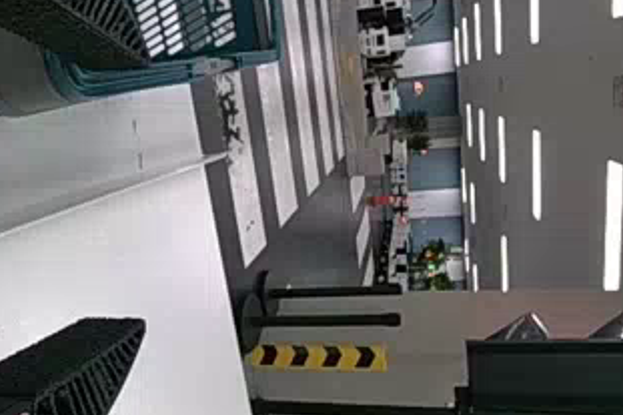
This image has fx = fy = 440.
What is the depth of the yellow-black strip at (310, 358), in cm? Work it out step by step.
Real size: about 77.6 cm
Edge pixels: (251, 358), (385, 358)
Apparent size = 385 - 251 = 134 px
Depth = focal length * real size / apparent size = 440 * 77.6 / 134 = 254.8 cm
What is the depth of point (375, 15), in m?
8.47
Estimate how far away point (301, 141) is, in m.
4.07
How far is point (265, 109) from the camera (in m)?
3.13
